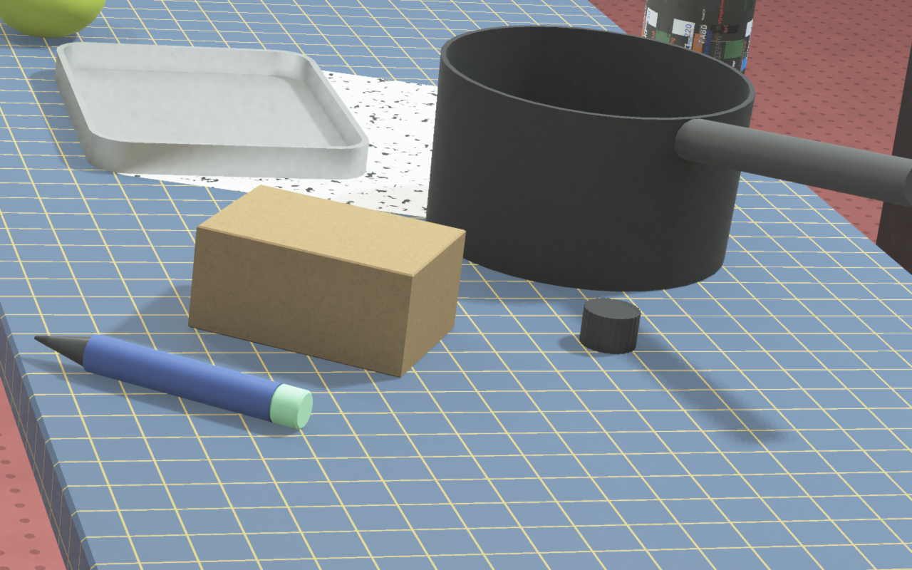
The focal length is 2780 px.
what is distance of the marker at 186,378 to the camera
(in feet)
4.1 feet
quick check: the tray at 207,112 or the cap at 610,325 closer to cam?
the cap
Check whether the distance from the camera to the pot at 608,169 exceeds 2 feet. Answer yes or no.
yes
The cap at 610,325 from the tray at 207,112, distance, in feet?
1.3 feet
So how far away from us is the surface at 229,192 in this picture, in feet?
5.0 feet
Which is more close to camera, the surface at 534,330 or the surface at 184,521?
the surface at 184,521
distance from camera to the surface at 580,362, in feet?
4.4 feet
